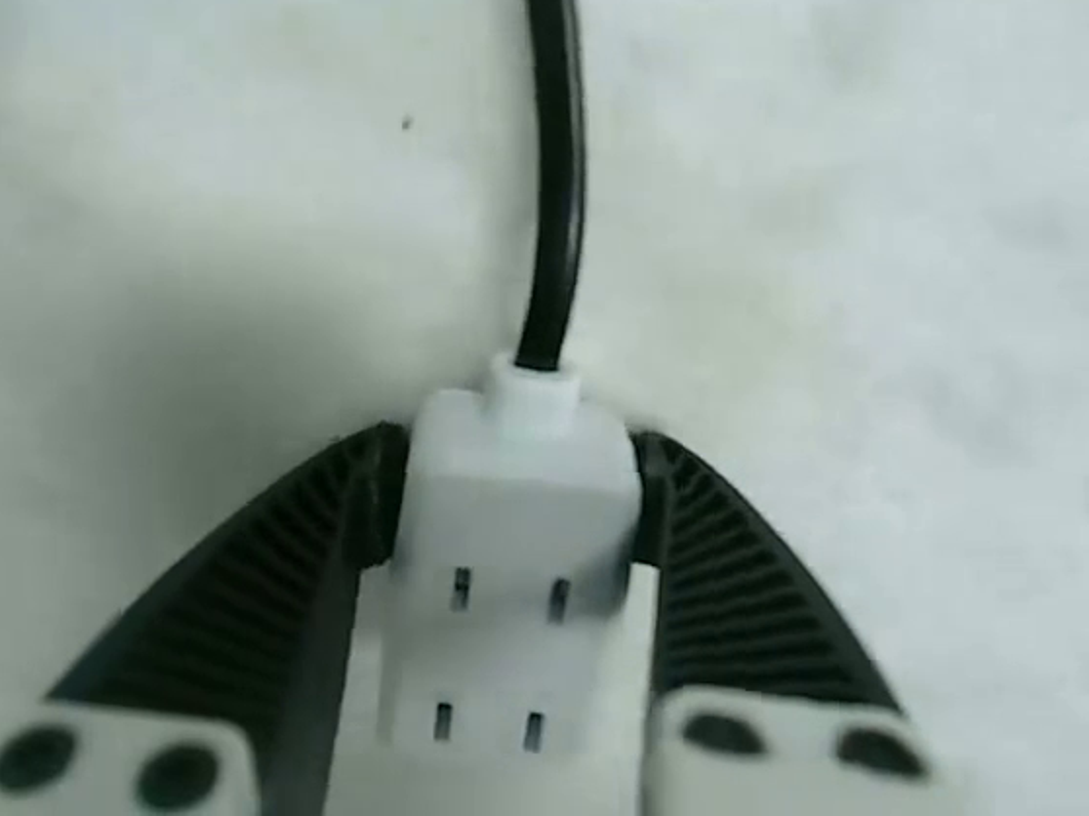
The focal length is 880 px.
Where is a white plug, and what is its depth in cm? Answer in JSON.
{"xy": [524, 494], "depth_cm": 12.2}
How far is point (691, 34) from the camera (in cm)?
12.6
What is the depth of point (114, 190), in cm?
13.8
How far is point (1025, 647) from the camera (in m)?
0.17
